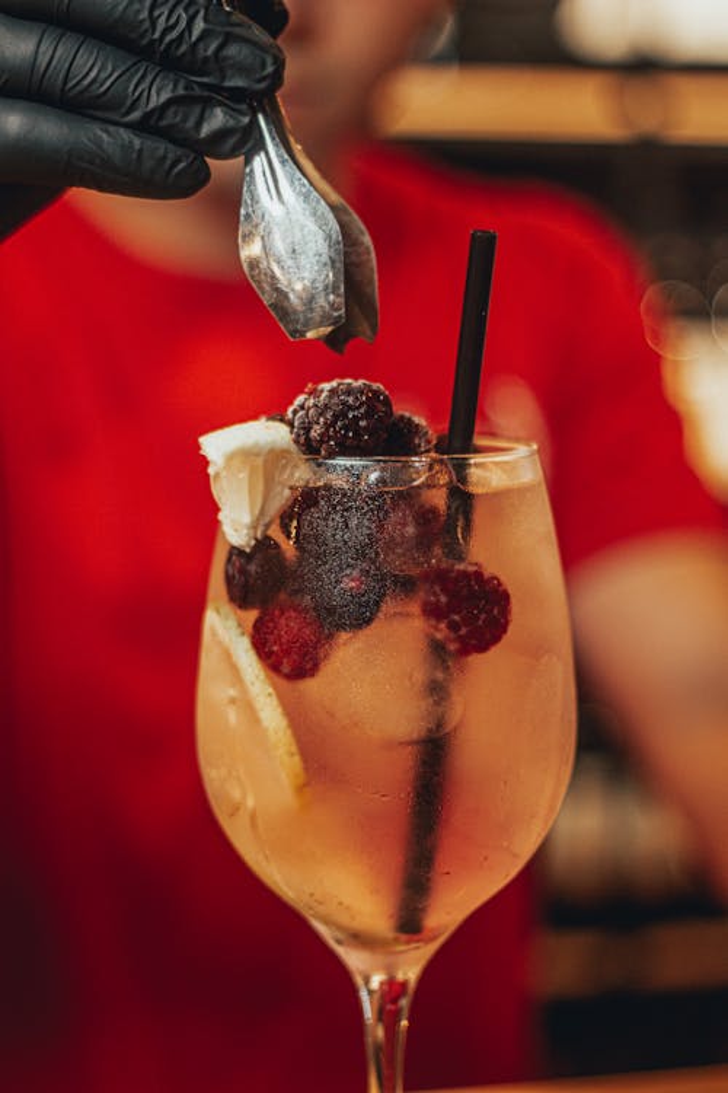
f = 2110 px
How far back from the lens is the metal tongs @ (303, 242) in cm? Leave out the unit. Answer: 48.1
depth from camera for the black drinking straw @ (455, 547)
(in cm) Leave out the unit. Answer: 48.9
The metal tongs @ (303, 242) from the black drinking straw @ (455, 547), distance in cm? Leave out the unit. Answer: 7.8
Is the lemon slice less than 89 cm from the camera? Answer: yep
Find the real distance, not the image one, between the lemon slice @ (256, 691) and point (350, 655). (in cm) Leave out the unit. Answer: 2.7
